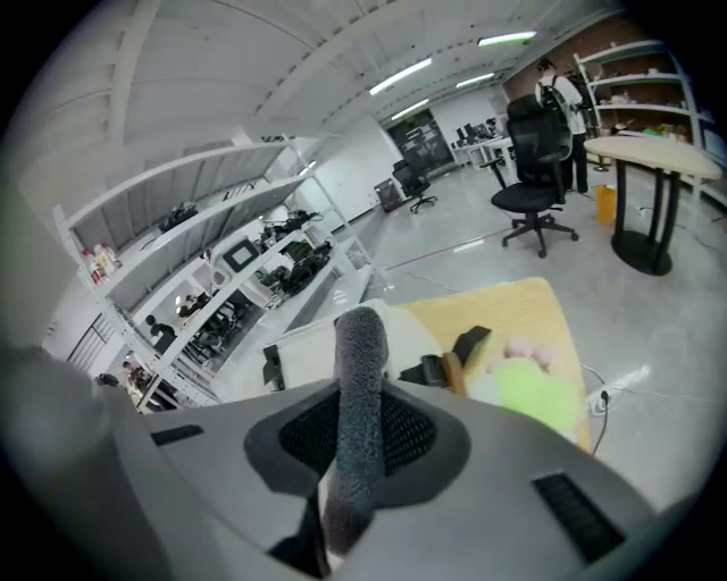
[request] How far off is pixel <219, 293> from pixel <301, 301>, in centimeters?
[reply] 52.9 centimeters
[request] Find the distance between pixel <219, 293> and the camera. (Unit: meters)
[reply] 0.757 meters
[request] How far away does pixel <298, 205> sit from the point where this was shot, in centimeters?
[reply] 190.1 centimeters
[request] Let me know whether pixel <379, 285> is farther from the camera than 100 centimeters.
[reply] Yep
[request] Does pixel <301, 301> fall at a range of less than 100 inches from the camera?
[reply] Yep
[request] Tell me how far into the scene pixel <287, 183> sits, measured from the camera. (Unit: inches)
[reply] 50.7 inches
